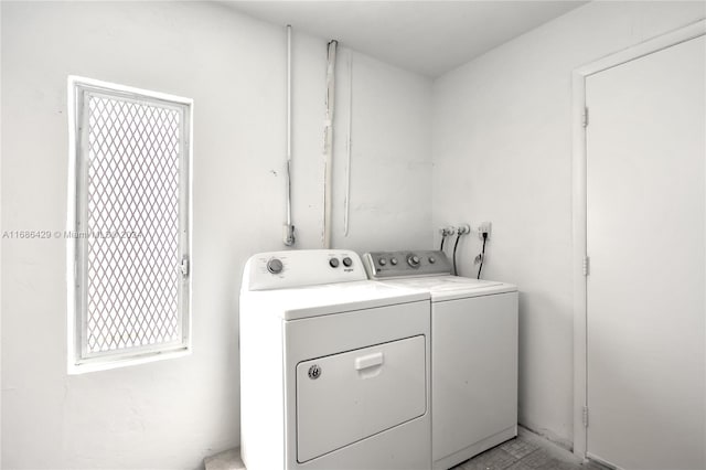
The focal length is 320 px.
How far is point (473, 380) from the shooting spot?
163 centimetres

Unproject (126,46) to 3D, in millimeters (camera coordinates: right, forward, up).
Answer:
(-1033, 1464, 857)

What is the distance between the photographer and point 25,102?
1279mm

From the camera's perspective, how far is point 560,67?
1769 mm

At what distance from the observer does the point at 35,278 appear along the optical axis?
1297 mm

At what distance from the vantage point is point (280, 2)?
167cm

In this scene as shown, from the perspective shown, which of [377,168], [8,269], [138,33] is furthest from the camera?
[377,168]

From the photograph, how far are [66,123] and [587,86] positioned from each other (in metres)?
2.45

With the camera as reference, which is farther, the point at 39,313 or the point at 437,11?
the point at 437,11

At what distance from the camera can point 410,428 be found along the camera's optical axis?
142cm

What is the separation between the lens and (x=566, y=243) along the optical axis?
174 cm

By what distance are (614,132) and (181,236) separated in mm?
2205

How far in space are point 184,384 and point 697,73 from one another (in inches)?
104

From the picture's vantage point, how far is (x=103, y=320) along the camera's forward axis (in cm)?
146

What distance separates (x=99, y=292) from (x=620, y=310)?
243 cm

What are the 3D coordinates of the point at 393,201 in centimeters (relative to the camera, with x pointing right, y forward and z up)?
(29, 235, 25)

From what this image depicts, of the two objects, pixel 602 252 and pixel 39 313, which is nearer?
pixel 39 313

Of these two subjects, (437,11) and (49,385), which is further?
(437,11)

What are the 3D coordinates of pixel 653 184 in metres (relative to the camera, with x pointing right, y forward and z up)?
(1.34, 1.44, 0.22)

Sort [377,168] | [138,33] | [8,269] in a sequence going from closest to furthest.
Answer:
[8,269]
[138,33]
[377,168]

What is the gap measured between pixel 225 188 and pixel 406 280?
1170mm

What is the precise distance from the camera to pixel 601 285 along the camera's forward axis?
63.1 inches

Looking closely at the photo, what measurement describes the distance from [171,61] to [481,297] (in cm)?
195
